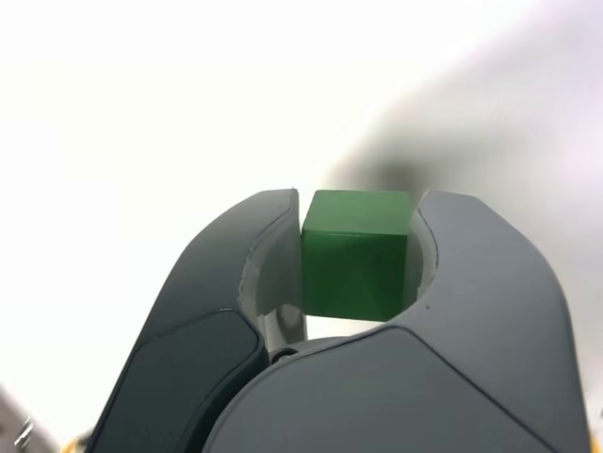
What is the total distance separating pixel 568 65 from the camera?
0.698ft

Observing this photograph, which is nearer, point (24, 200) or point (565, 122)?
point (565, 122)

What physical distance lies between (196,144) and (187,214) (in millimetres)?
57

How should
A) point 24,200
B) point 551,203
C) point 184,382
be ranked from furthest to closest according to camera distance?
point 24,200, point 551,203, point 184,382

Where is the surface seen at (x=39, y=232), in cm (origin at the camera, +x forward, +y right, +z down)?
(31.9, -22.7, 0.5)

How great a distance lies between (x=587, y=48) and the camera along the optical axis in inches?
8.20

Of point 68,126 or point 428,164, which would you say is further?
point 68,126

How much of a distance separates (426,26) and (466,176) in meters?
0.10

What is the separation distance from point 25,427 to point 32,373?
9.9 cm

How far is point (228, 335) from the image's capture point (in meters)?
0.07

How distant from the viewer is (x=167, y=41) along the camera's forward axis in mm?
240

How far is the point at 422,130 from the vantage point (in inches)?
9.41

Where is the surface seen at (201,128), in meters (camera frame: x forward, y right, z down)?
(0.261, -0.069, -0.070)

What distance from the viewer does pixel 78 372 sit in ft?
1.26

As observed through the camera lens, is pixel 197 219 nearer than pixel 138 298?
Yes

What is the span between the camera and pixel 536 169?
9.38 inches

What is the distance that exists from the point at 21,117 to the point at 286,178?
209mm

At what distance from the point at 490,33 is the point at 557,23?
35 mm

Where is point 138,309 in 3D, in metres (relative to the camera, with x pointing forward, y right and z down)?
(0.338, -0.147, 0.076)

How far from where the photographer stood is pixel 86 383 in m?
0.39

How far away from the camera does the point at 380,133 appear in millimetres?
244

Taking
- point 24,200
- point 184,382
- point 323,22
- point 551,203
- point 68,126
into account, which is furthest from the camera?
point 24,200

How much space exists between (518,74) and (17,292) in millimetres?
452
